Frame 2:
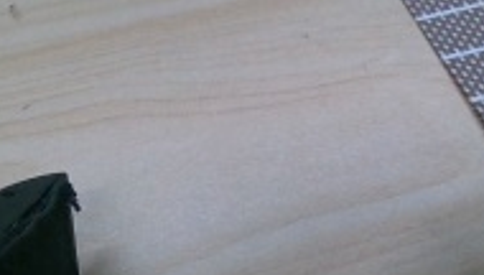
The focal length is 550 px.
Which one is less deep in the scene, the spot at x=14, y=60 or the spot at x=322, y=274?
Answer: The spot at x=322, y=274
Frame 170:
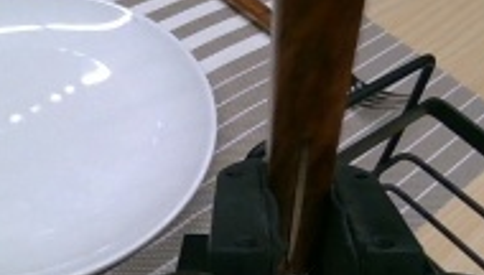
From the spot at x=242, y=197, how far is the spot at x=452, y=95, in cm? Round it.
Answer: About 30 cm
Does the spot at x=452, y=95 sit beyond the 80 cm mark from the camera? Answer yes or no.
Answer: No
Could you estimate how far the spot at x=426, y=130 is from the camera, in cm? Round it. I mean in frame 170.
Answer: About 33 cm
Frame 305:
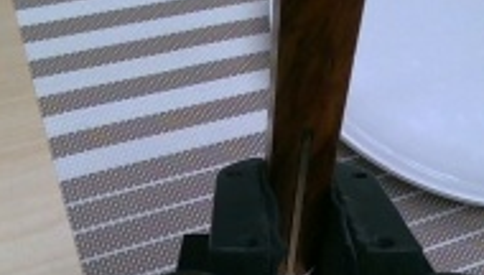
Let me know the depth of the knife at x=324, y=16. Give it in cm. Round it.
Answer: About 7 cm
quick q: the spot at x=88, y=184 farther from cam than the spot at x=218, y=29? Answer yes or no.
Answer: No
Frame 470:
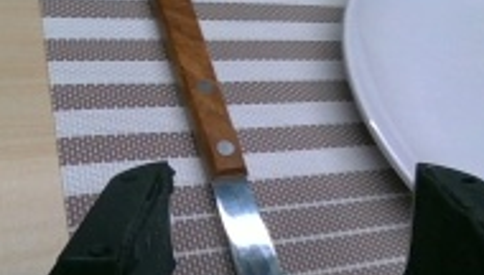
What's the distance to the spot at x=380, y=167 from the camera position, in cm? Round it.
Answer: About 22 cm
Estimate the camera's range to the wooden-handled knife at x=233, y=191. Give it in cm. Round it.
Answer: About 19 cm
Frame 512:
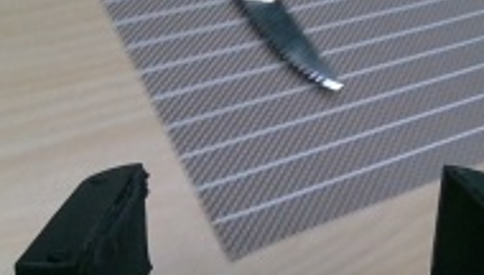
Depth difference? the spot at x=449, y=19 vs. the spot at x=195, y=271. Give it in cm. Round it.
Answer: About 8 cm
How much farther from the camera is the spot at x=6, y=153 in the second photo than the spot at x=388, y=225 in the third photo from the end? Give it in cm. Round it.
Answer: 19 cm
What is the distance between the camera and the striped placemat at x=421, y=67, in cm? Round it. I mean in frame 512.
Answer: About 21 cm
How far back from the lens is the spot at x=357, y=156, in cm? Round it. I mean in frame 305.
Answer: About 25 cm
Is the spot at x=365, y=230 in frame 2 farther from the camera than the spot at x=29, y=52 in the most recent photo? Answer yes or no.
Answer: No
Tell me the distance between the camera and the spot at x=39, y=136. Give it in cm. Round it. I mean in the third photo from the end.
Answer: About 24 cm
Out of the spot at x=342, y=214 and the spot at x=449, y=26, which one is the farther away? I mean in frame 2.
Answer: The spot at x=449, y=26
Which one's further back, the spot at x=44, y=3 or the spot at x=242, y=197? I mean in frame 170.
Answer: The spot at x=44, y=3
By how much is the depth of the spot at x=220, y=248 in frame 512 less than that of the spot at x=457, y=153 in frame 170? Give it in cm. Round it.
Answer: 16 cm
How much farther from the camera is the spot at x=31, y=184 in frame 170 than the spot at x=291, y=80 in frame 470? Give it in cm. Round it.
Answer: 4 cm
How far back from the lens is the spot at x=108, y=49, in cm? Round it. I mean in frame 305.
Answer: About 27 cm
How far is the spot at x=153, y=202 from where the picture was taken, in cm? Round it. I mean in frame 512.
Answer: About 17 cm
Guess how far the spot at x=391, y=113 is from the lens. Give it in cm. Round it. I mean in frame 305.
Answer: About 26 cm
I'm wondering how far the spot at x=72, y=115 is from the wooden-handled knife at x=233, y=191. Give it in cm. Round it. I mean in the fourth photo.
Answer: About 6 cm
